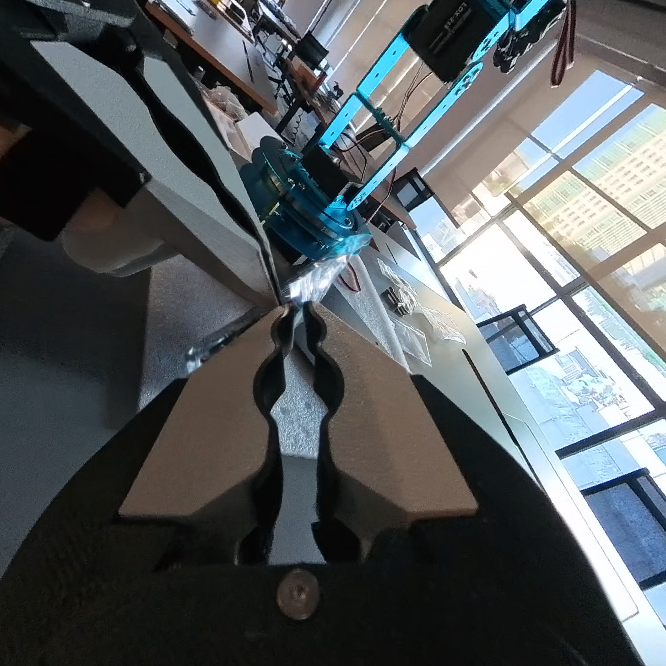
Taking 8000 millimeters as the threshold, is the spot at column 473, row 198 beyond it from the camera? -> no
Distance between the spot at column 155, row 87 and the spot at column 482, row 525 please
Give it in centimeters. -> about 16.0 centimeters
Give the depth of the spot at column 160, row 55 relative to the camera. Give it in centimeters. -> about 13.8 centimeters
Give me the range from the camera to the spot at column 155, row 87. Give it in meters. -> about 0.126 meters
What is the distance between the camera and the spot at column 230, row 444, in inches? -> about 3.0 inches
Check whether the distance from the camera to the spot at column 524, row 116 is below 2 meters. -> no
